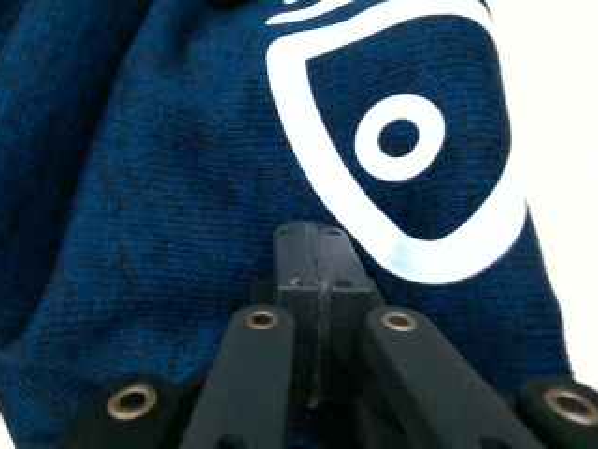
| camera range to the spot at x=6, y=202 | 3 inches |
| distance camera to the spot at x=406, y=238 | 4 inches |
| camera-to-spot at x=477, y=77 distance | 4 inches |
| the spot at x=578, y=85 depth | 6 inches |
